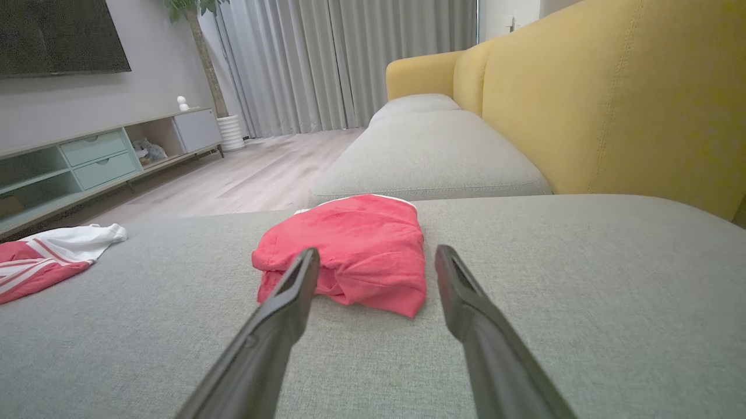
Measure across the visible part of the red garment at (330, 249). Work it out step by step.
Real size ≈ 16.4 cm
Edges: (260, 242), (423, 259)
Size in pixels = √((423 - 260)² + (259 - 242)²) = 164 px
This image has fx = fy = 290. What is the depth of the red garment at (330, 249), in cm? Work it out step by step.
Depth = focal length · real size / size in pixels = 290 · 16.4 / 164 = 29.0 cm
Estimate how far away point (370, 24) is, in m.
3.119
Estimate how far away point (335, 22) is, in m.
3.151
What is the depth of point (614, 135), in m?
0.490
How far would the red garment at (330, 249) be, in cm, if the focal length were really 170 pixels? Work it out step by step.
Depth = focal length · real size / size in pixels = 170 · 16.4 / 164 = 17.0 cm
